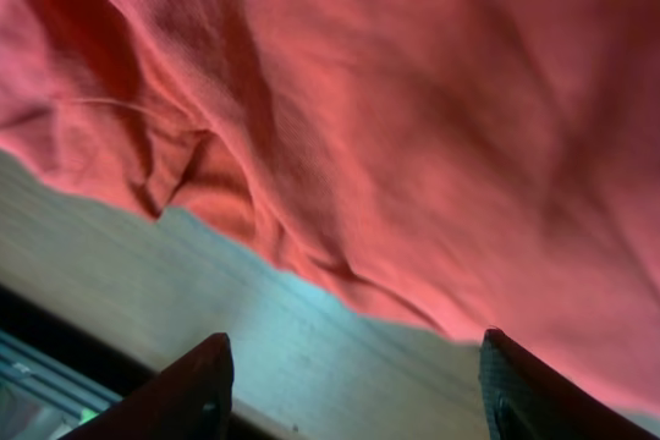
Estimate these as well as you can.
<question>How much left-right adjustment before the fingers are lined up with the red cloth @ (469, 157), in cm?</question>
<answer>3.9 centimeters to the right.</answer>
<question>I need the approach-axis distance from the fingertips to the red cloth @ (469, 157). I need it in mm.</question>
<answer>58 millimeters.</answer>
